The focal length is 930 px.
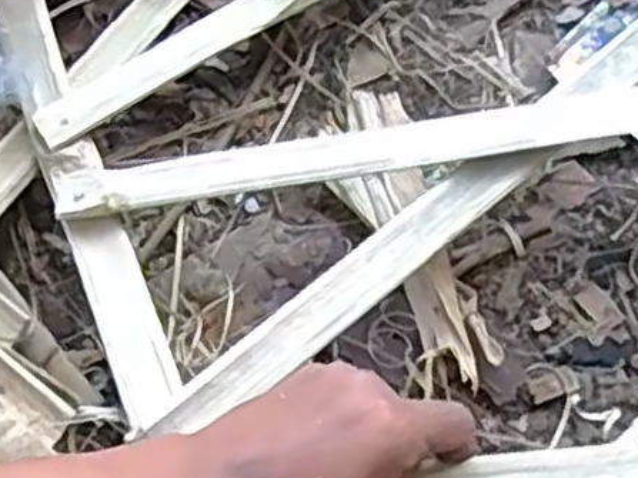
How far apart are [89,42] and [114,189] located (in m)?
0.127

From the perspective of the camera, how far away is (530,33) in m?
0.577

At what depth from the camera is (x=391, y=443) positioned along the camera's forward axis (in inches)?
14.88

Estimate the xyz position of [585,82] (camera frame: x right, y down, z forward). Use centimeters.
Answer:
(14.0, -8.4, 49.8)

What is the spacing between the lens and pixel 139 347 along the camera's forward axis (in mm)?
457

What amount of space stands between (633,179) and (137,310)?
11.15 inches

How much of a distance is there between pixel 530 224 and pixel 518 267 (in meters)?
0.027

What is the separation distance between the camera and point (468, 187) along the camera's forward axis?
0.479 m

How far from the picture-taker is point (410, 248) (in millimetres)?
468

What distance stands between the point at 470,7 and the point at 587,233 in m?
0.163

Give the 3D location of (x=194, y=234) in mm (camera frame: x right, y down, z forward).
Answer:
(-72, -3, 536)

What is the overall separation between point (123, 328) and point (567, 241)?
9.54 inches

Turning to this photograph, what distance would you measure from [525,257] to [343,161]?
0.377 feet

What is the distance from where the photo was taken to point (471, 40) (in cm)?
57.5

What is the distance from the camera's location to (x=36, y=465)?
346 mm

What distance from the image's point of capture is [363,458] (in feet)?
1.238

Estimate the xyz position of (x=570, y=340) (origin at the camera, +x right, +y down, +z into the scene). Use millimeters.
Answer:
(129, 51, 501)

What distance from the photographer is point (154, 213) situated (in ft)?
1.764
